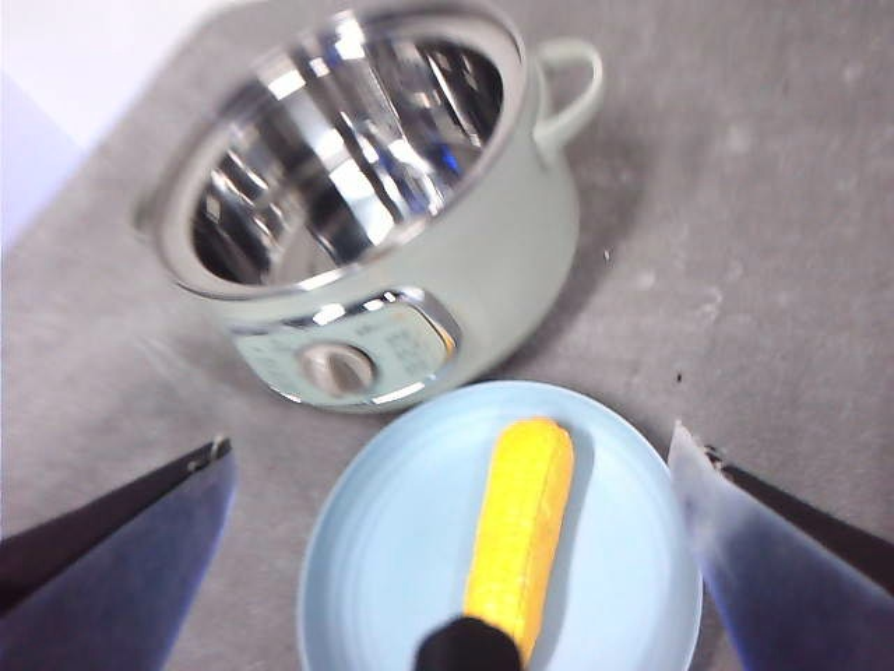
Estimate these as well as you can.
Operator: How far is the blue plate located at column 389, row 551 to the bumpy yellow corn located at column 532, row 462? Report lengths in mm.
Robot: 99 mm
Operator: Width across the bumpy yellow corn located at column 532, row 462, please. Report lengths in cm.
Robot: 3.8 cm
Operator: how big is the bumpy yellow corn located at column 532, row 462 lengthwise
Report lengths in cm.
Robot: 10.0 cm
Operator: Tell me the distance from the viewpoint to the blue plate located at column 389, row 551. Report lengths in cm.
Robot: 34.3 cm
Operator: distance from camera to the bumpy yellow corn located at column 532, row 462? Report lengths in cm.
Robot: 30.8 cm
